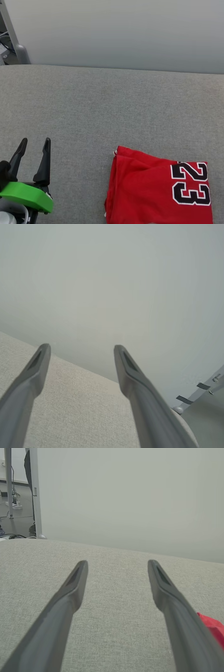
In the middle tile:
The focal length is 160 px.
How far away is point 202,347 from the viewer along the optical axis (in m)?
0.601

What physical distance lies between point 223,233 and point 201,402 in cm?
139.1

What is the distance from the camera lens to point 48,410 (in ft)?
0.958

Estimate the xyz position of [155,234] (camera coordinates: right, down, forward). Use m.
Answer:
(0.117, -0.281, 0.467)

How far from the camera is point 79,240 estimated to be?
1.567 feet

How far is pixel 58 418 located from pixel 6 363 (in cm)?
17.4

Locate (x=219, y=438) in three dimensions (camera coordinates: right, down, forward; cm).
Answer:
(71.7, 69.2, 122.4)

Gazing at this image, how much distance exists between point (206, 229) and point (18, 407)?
0.576 metres

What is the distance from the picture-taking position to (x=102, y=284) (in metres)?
0.529

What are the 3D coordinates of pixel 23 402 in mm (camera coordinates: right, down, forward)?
(-38, 29, 62)

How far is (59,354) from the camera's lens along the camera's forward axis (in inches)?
26.17

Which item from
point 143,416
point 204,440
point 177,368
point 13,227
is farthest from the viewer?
point 204,440

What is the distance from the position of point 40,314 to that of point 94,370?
323mm

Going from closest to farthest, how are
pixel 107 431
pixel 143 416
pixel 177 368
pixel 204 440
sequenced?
1. pixel 143 416
2. pixel 107 431
3. pixel 177 368
4. pixel 204 440

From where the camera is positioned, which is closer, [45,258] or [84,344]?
[45,258]

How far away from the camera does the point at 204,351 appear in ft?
1.996

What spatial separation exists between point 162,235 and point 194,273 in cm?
14.0

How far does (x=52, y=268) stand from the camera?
51.7 centimetres

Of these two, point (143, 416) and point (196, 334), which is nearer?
point (143, 416)

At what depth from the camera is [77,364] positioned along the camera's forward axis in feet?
2.214

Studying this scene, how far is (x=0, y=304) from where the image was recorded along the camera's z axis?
1.949ft

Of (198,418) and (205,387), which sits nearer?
(205,387)

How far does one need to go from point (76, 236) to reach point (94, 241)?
0.059 m
